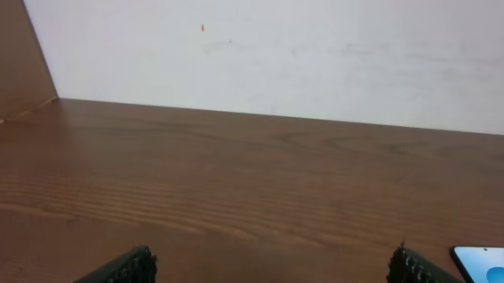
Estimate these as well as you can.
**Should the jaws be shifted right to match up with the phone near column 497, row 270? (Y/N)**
Y

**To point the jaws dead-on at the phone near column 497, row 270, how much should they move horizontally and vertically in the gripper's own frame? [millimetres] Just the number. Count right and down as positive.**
224, 155

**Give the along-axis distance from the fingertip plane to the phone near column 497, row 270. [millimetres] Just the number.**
140

